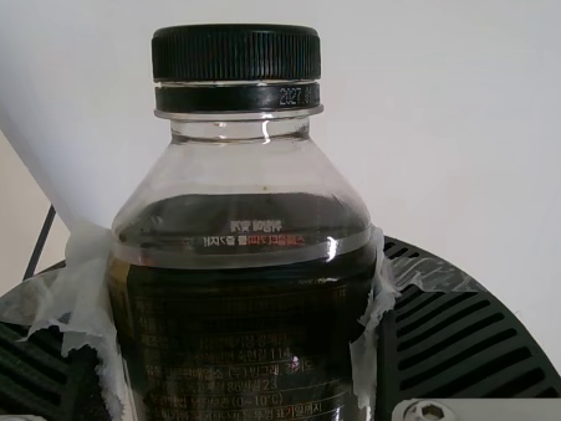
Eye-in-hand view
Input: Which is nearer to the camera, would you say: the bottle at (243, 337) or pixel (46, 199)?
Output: the bottle at (243, 337)
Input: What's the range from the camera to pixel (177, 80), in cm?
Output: 9.8 cm
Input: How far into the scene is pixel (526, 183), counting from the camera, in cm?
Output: 63.0 cm
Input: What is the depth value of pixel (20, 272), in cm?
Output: 65.0 cm
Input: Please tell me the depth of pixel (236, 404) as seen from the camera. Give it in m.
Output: 0.093 m
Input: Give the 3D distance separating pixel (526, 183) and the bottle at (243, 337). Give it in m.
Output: 0.635 m
